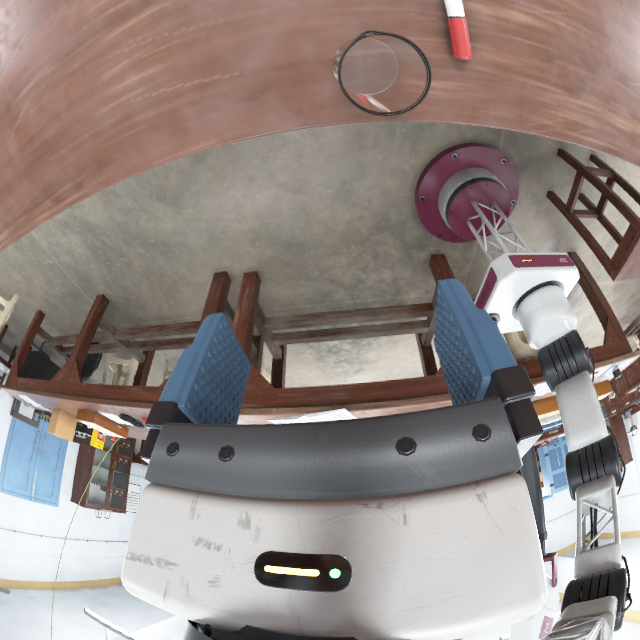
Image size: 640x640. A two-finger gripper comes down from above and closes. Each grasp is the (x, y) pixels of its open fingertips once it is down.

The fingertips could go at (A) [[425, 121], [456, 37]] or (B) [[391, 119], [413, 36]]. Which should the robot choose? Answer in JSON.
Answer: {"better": "B", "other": "misses"}

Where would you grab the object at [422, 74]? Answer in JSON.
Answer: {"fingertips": [[356, 115], [400, 29]]}

